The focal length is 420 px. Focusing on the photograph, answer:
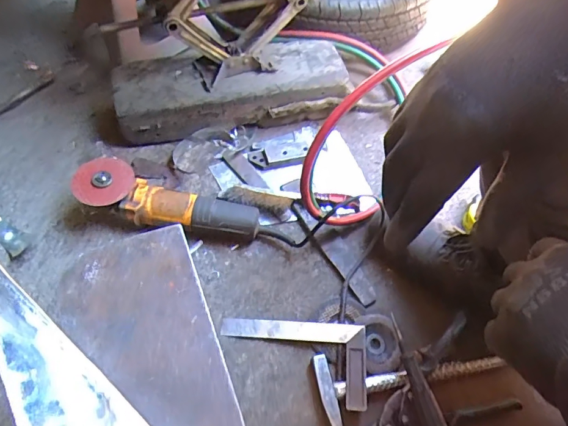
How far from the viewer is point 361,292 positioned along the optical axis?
66.1cm

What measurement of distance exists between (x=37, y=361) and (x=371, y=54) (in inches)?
34.84

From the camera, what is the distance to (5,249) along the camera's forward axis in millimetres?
658

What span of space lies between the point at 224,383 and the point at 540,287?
0.814 ft

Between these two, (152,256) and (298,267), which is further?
(298,267)

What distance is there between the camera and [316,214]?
63.3 cm

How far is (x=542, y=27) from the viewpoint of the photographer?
0.219 m

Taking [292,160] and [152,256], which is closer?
[152,256]

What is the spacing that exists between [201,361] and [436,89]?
0.278m

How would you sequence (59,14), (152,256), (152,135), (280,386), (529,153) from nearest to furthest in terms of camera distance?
(529,153) → (152,256) → (280,386) → (152,135) → (59,14)

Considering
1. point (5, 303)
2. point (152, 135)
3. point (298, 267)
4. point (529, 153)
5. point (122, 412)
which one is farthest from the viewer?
point (152, 135)

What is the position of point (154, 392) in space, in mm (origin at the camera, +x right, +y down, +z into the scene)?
(-105, 145, 340)

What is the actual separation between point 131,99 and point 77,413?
1.750 feet

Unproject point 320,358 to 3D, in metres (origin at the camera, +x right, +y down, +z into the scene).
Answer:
(0.051, 0.201, 0.581)

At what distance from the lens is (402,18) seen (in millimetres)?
936

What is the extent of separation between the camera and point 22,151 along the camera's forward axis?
76.4cm

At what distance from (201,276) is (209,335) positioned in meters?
0.303

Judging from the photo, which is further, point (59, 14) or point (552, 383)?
point (59, 14)

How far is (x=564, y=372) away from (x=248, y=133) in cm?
68.0

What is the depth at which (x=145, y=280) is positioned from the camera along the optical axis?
0.389m

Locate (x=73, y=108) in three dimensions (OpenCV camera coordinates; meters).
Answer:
(-0.406, -0.202, 0.812)

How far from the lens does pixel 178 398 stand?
339mm

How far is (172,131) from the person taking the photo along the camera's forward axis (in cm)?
76.6
